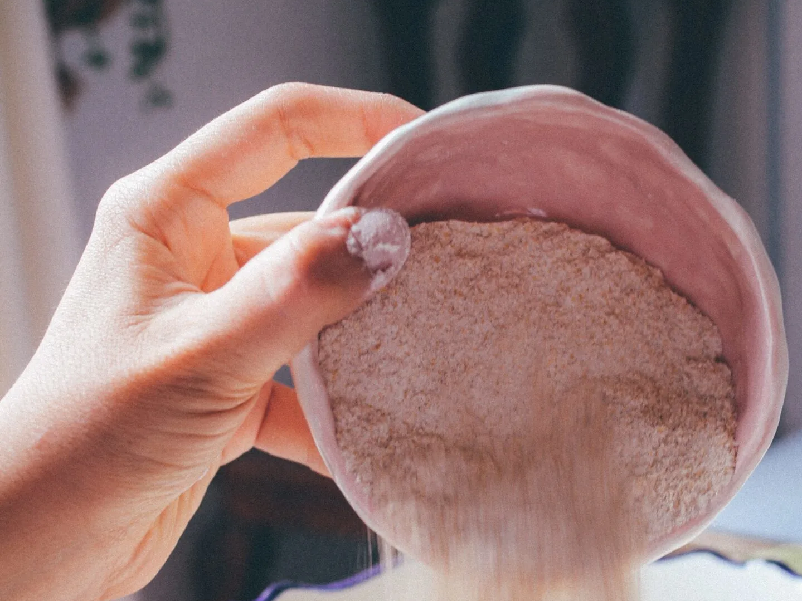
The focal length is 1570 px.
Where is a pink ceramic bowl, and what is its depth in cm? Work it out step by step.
Pixel: (584, 196)
Edges: (370, 153), (781, 319)
Apparent size = sqrt((781 - 370)**2 + (319 - 153)**2) = 443 px
Real size ~ 11.5 cm
Depth = focal length * real size / apparent size = 1570 * 11.5 / 443 = 40.8 cm
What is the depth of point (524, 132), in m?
0.40
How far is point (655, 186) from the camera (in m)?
0.41
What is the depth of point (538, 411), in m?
0.41
